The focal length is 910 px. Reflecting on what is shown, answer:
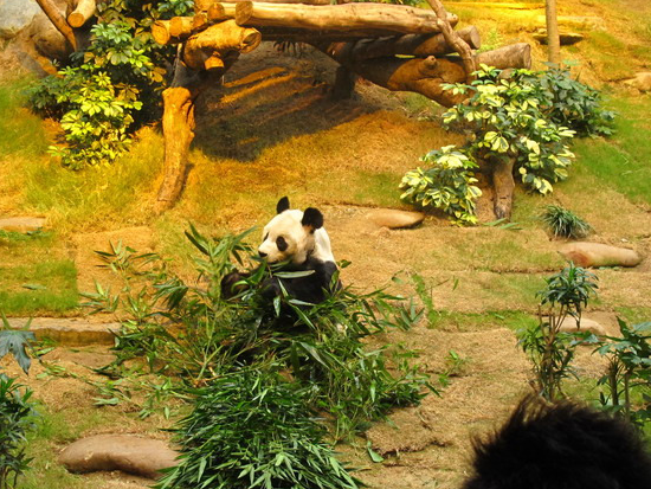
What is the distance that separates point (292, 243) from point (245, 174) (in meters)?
2.89

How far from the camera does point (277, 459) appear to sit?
15.1 feet

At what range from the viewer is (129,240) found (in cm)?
777

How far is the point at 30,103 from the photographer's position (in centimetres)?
948

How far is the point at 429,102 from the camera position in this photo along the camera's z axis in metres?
10.9

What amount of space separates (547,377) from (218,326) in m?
2.17

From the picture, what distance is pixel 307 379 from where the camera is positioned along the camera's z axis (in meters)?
5.83

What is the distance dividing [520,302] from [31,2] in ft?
22.7

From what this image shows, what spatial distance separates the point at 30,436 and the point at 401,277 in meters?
3.53

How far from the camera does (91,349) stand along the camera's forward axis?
6482 mm

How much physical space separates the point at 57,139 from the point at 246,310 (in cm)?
397

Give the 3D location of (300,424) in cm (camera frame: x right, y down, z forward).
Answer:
(-15, 103, 520)

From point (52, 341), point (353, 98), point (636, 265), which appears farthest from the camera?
point (353, 98)

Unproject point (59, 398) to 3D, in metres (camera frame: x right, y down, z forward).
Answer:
(-1.64, 0.95, 5.62)

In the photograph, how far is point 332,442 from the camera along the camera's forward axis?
5.23m

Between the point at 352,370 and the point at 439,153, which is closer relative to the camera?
the point at 352,370

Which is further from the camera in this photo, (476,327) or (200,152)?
(200,152)

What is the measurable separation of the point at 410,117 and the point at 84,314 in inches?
197

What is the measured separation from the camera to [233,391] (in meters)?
5.32

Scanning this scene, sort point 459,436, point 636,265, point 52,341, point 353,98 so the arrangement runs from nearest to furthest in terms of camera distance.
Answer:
point 459,436, point 52,341, point 636,265, point 353,98

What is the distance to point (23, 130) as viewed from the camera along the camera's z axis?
9.15 metres

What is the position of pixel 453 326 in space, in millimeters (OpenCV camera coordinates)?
(987, 628, 7009)

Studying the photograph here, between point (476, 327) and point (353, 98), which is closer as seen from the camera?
point (476, 327)
